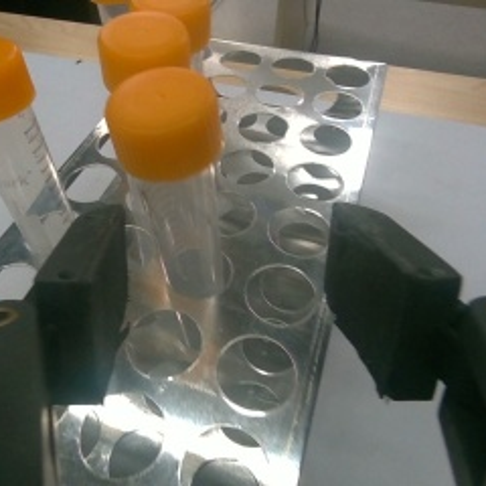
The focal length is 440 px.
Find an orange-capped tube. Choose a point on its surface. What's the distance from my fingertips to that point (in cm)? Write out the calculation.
Where the fingertips would meet: pixel (230, 268), depth ≈ 11.2 cm
Orange-capped tube: pixel (144, 41), depth ≈ 9.5 cm
Forward = object depth − fingertip depth = 9.5 − 11.2 = -1.7 cm
Right of the fingertips ≈ -2.0 cm
Down from the fingertips ≈ -5.0 cm
Straight-line distance = √(forward² + right² + down²) = √((-1.7)² + (-2.0)² + (-5.0)²) = 5.6 cm
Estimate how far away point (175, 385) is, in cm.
10.3
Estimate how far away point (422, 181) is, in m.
0.254
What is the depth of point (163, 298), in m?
0.118
